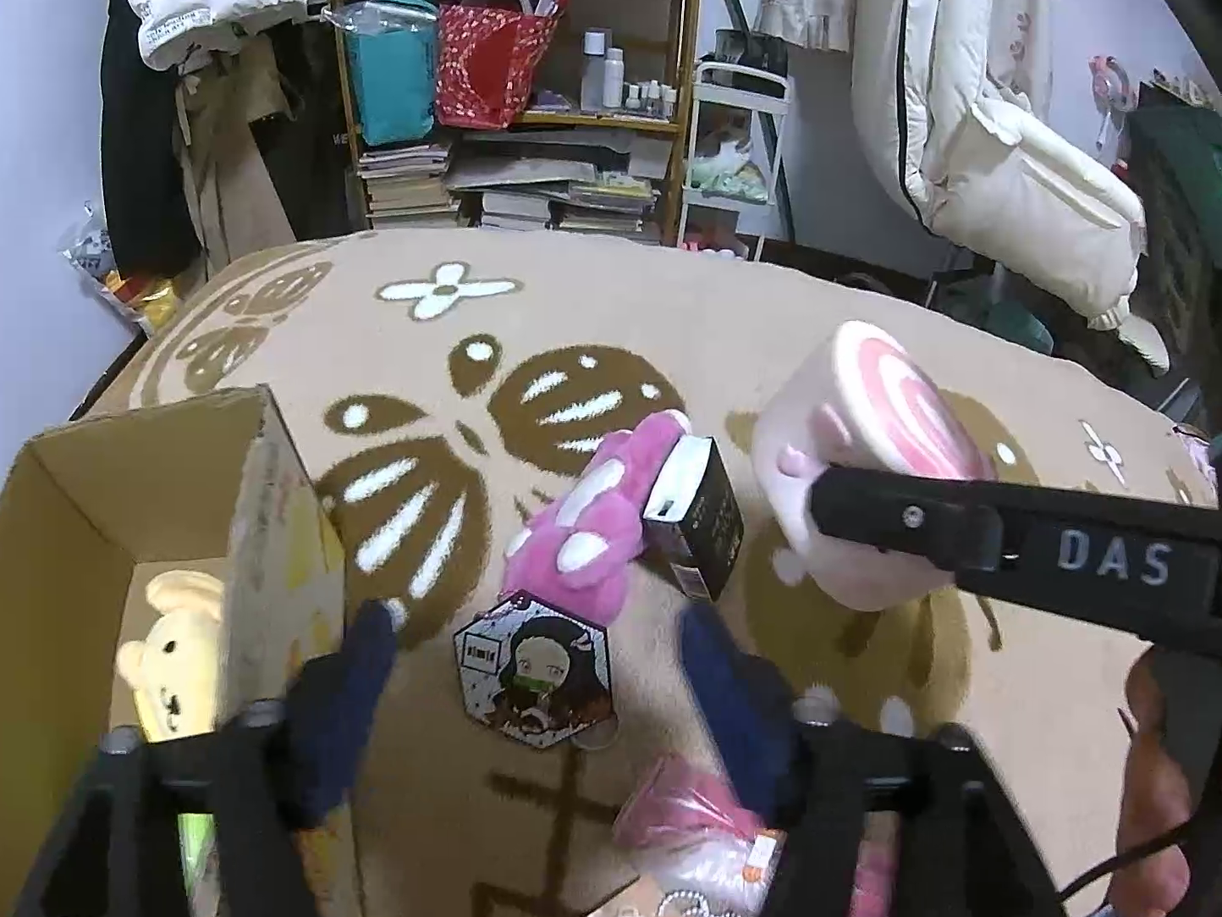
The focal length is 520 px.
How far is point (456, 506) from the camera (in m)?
0.269
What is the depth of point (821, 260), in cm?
123.2
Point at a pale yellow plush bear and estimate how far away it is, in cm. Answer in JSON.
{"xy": [169, 666], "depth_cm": 15.5}
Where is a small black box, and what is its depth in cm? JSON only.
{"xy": [698, 522], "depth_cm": 20.1}
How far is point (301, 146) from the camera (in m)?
0.899
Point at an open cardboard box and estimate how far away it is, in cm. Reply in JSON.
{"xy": [123, 514], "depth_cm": 20.0}
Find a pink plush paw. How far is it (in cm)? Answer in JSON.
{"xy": [588, 531], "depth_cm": 19.6}
